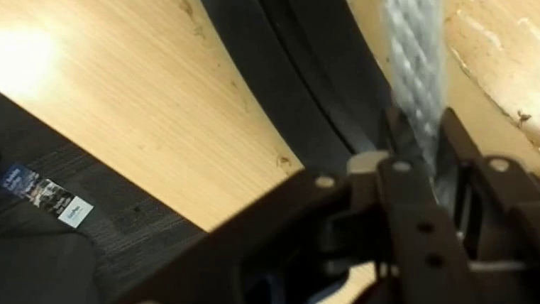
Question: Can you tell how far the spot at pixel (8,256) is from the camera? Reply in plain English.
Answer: Relative to the camera, the spot at pixel (8,256) sits at a depth of 4.3 ft.

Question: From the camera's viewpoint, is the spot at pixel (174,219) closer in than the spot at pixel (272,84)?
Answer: No

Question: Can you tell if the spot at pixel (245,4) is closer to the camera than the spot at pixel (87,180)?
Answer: Yes

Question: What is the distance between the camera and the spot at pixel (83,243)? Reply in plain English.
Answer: The range from the camera to the spot at pixel (83,243) is 4.6 ft.

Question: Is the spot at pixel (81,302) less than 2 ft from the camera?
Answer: No

